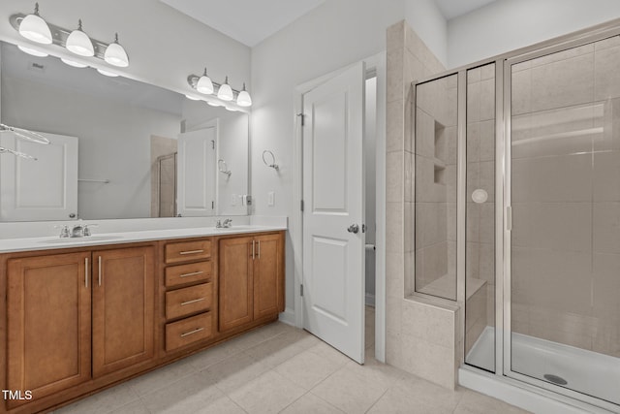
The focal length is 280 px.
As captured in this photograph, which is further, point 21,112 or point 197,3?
point 197,3

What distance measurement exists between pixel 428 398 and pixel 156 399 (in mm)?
1505

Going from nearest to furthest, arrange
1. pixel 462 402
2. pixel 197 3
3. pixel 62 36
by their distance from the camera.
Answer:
pixel 462 402, pixel 62 36, pixel 197 3

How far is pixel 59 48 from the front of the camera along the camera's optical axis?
72.3 inches

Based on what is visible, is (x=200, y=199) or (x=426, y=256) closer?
(x=426, y=256)

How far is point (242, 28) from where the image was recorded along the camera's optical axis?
2.62 meters

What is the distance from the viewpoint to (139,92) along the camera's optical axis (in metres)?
2.20

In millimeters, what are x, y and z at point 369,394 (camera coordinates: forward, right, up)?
(1604, 339, -1065)

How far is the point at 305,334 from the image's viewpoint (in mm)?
2344

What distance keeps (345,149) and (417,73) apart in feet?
2.39

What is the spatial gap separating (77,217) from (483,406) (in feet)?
8.83

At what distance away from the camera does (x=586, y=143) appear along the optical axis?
1.40 m

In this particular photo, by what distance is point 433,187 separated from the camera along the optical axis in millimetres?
1895

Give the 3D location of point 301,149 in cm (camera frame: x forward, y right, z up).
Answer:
(242, -7, 49)

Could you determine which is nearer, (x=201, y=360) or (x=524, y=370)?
(x=524, y=370)

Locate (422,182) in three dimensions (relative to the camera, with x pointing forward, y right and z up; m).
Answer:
(1.93, 0.77, 0.17)

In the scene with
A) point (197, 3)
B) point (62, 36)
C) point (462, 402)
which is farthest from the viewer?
point (197, 3)

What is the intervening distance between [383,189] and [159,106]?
1908mm

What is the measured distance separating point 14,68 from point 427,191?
269 centimetres

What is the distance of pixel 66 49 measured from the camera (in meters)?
1.86

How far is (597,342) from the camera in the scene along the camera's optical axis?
1471 millimetres

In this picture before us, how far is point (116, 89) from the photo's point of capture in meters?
2.09

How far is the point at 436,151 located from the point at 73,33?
2.48m
